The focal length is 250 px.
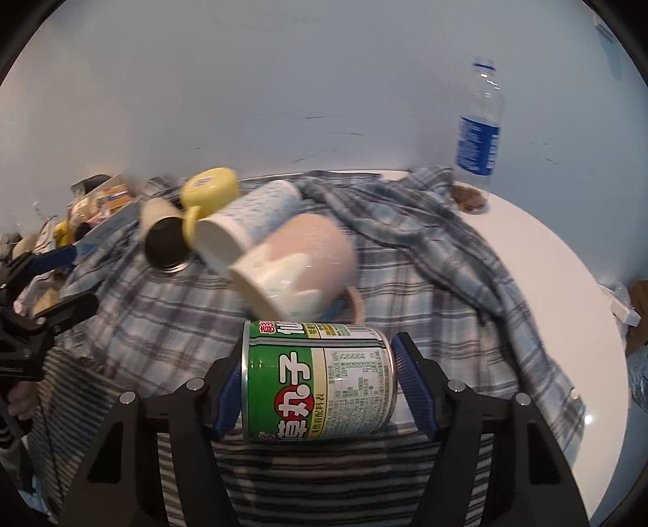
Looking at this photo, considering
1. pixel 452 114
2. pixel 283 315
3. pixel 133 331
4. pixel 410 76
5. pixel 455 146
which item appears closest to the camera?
pixel 283 315

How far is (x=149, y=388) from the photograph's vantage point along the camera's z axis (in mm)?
193

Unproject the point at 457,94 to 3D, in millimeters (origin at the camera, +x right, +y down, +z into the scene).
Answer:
(239, -313, 312)

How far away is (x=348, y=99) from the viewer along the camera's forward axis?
14.09 inches

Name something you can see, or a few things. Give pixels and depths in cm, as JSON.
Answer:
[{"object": "green open can", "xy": [320, 381], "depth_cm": 9.5}]

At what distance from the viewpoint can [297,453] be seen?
0.407ft

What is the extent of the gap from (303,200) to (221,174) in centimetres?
12.9

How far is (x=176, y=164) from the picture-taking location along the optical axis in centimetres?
46.4

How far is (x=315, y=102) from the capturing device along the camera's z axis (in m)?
0.37

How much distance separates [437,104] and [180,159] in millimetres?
541

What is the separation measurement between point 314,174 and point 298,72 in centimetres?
19.9

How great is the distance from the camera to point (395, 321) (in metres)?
0.23

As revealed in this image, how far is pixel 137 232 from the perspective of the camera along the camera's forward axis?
1.267ft

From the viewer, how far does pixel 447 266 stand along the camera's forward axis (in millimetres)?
227

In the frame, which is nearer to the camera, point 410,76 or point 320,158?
point 410,76

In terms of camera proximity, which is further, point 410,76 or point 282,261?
point 410,76

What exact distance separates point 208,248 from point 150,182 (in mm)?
370

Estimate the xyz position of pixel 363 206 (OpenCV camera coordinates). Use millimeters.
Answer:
(55, -87, 324)
